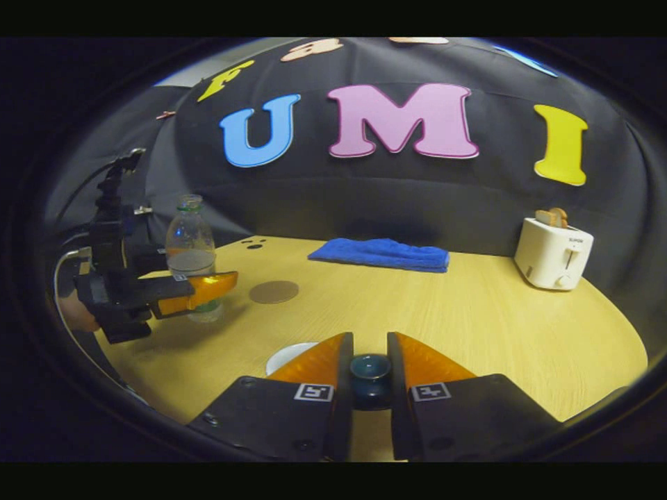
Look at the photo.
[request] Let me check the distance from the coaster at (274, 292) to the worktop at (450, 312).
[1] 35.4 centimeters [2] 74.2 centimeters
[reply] 1
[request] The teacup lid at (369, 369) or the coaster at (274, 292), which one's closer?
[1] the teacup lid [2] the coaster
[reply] 1
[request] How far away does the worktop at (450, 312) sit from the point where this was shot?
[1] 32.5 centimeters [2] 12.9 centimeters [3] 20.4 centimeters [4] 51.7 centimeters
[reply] 1
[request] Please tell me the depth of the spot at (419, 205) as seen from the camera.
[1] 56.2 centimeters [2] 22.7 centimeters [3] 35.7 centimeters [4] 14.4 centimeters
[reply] 1
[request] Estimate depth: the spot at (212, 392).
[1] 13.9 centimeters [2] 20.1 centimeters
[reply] 2
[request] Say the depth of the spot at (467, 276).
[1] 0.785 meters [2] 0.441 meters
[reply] 2
